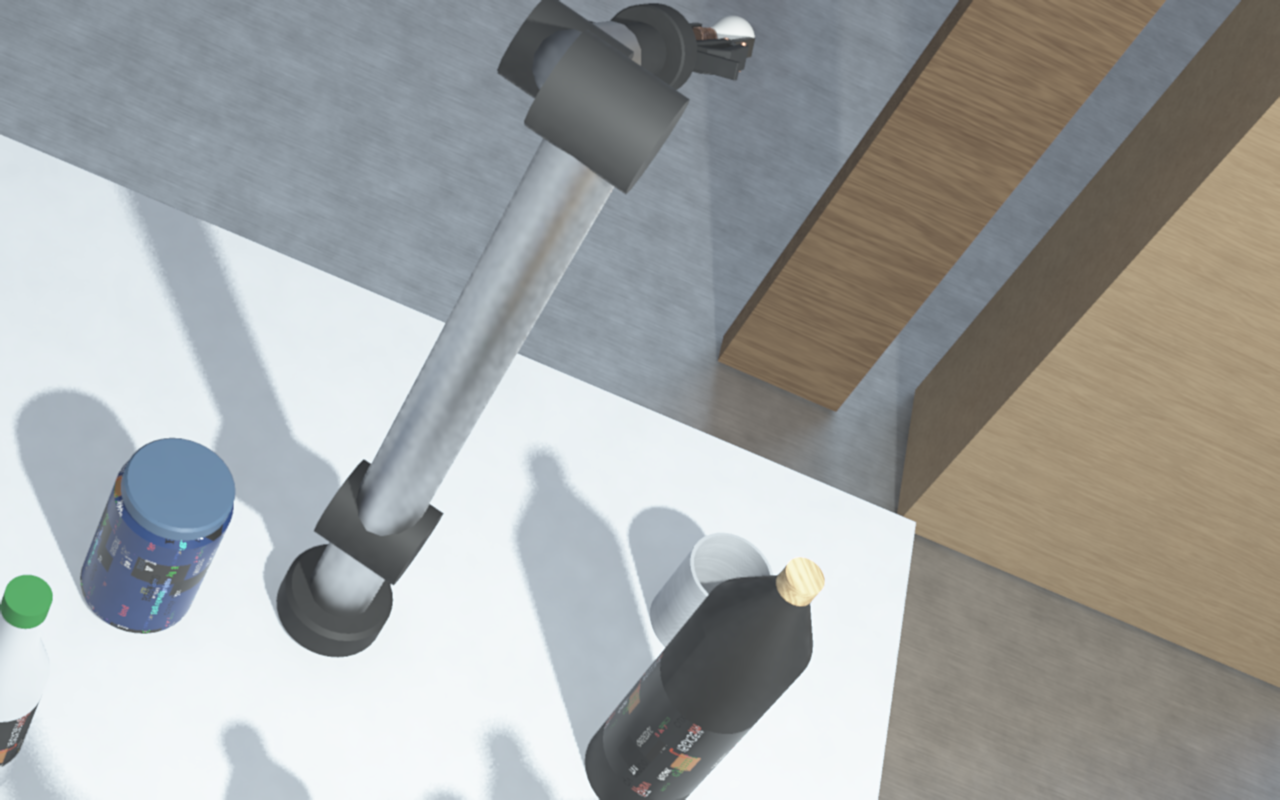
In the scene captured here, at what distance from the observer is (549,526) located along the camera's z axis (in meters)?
1.883

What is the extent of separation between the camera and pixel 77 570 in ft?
5.535

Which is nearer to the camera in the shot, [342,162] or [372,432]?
[372,432]

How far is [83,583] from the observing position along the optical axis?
166.6 cm

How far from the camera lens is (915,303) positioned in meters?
2.975

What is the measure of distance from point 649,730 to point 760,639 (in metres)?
0.151

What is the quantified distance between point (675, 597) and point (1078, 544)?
4.405ft

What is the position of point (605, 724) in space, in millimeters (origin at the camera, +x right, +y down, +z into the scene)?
(-27, 253, 1744)

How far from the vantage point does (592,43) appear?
1.266 meters

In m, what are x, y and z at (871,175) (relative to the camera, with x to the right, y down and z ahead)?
(0.292, -0.284, 2.821)

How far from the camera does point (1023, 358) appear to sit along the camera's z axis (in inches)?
112.74

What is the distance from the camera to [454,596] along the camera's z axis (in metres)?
1.805

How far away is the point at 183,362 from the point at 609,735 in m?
0.468

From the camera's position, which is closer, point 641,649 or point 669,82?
point 669,82

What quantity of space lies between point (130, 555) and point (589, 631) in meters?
0.412

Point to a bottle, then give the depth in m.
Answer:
[707, 687], 1.601 m

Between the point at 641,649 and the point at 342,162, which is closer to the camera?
the point at 641,649

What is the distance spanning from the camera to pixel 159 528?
5.132 feet
